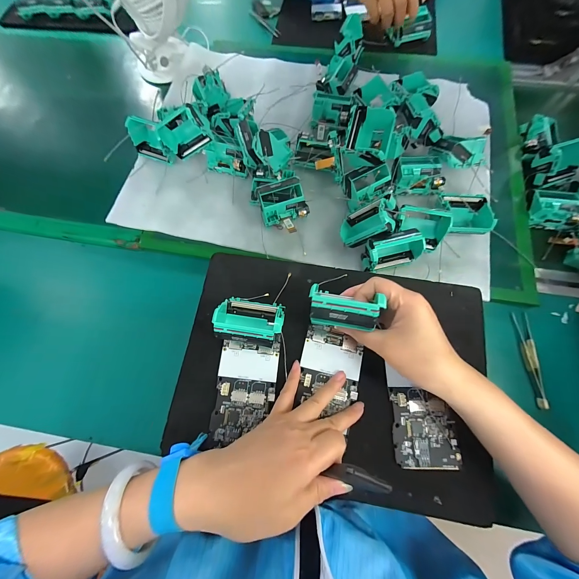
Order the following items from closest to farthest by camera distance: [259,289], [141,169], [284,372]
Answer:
[284,372] < [259,289] < [141,169]

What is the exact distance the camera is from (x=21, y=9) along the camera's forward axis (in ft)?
1.792

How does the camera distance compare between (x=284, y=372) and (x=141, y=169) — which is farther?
(x=141, y=169)

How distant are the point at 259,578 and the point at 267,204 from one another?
1.230 ft

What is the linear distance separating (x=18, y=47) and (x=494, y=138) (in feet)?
3.451

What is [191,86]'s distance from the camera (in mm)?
458

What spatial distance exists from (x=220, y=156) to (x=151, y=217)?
148mm

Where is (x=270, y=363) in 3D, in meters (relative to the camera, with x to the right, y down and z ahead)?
(-0.022, 0.085, 0.297)

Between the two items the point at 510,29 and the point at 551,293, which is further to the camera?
the point at 510,29

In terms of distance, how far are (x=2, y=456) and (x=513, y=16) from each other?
145.0 cm

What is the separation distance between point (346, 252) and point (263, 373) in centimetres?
21.1

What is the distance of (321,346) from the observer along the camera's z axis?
0.987ft

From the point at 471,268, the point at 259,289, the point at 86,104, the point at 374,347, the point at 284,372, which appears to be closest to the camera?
the point at 374,347

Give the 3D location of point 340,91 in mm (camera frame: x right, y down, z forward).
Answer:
(89, -344, 447)

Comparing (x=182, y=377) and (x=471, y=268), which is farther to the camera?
(x=471, y=268)

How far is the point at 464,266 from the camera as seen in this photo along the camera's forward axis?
1.232 feet

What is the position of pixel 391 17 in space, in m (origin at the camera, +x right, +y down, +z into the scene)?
(0.176, -0.470, 0.445)

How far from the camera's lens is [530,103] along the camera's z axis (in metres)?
0.541

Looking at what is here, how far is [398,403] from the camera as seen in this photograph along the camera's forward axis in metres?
0.278

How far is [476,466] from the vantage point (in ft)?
0.849

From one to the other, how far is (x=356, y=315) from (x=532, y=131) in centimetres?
49.0

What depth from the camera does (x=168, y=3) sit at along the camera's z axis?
397 mm

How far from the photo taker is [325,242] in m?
0.394
